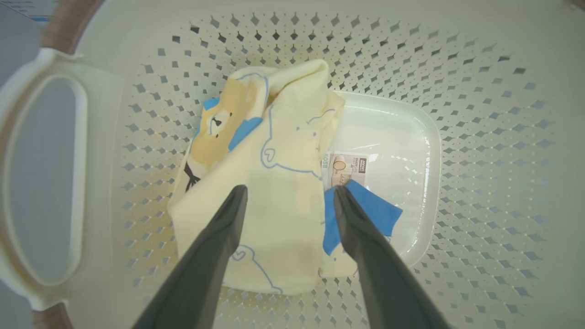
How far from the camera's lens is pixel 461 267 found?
17.8 centimetres

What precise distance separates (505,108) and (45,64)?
0.272 meters

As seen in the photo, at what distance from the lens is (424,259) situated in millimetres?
212

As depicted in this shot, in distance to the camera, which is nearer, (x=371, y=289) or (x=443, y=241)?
(x=371, y=289)

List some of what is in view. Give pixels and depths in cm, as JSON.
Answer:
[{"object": "label sticker", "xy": [349, 166], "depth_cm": 23.9}]

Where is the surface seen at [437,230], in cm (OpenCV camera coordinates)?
(13.8, 7.1, 21.0)

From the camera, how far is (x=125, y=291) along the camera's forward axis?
0.486 feet

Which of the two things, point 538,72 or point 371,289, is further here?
point 538,72

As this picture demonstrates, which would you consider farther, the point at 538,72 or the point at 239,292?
the point at 239,292

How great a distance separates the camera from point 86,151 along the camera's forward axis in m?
0.132

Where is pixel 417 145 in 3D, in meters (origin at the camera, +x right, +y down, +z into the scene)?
(0.130, -0.012, 0.233)

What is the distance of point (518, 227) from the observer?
0.147 meters

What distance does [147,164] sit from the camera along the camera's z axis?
170 millimetres

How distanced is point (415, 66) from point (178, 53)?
173mm

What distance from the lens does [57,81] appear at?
10.8 cm

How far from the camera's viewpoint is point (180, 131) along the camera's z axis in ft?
0.622

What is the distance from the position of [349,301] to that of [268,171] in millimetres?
141

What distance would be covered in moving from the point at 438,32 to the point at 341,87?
0.311 ft
